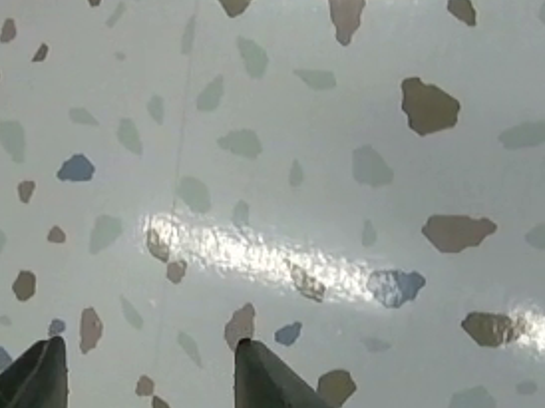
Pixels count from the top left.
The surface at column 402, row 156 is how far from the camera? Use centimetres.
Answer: ~25.0 cm
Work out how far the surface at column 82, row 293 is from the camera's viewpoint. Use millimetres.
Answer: ~315 mm
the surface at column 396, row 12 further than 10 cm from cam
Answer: yes
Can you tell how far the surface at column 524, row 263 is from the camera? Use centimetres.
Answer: ~23.8 cm
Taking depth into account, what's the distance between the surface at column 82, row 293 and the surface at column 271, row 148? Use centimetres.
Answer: ~10.5 cm
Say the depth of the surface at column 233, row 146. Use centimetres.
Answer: ~27.6 cm
